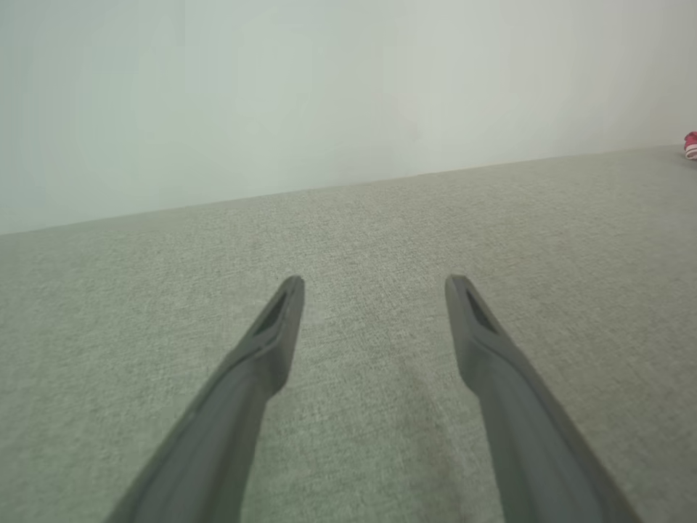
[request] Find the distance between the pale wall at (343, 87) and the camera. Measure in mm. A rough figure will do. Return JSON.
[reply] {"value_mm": 444}
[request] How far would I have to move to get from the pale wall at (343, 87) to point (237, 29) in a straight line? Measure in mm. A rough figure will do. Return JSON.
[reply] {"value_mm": 131}
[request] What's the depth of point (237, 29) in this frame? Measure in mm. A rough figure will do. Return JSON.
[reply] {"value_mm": 389}
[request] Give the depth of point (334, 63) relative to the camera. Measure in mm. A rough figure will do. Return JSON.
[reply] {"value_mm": 429}
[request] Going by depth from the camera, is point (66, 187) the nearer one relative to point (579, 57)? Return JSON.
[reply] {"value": true}
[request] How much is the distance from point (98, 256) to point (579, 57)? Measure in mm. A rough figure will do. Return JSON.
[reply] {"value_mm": 649}
